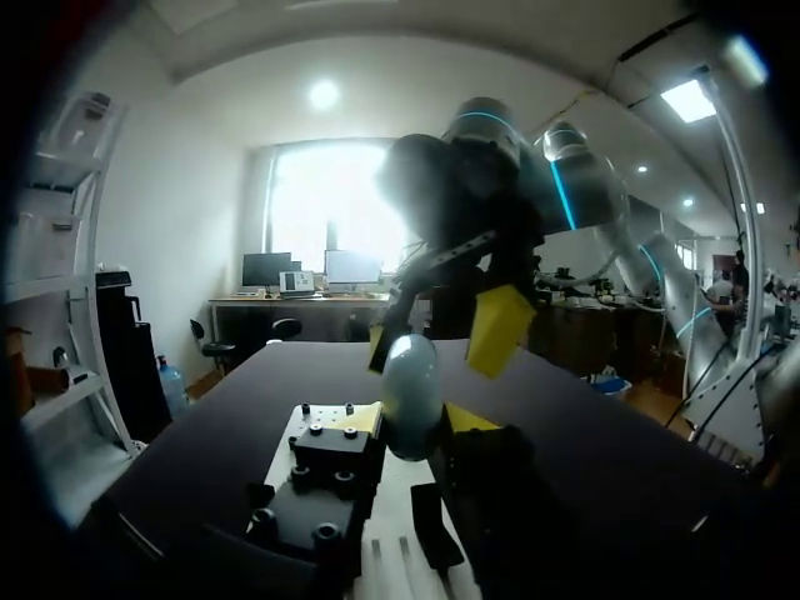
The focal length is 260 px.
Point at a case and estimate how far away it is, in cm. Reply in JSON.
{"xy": [410, 381], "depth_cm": 10.3}
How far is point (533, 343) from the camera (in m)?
2.137
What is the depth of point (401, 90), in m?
1.716
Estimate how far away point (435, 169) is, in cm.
16.4
